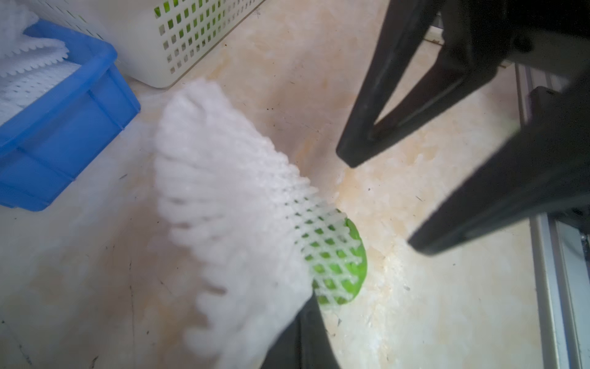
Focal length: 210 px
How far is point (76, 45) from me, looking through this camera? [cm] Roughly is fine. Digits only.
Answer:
17
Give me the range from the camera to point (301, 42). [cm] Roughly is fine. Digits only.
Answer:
30
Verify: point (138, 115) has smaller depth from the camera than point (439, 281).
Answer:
No
